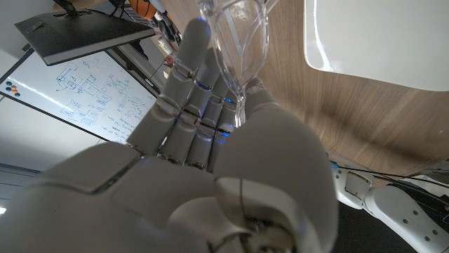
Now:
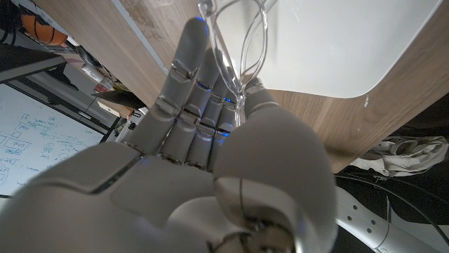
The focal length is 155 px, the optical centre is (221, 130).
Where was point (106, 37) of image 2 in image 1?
[197, 14]
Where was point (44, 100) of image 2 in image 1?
[124, 65]
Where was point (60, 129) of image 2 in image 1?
[131, 91]
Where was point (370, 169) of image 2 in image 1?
[444, 197]
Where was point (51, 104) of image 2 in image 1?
[128, 69]
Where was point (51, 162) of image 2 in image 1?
[122, 116]
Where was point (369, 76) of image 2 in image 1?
out of view
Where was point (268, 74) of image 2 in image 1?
[347, 58]
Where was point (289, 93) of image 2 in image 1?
[364, 80]
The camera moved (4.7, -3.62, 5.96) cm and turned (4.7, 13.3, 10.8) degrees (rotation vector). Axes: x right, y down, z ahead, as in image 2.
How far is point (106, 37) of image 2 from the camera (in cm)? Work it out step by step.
Same point in image 1: (197, 14)
Lens distortion: small, but non-square pixels can throw off triangulation
Depth ≈ 35.3 cm
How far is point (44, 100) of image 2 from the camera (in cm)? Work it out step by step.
Same point in image 1: (124, 65)
Lens distortion: small, but non-square pixels can throw off triangulation
Depth ≈ 141.4 cm
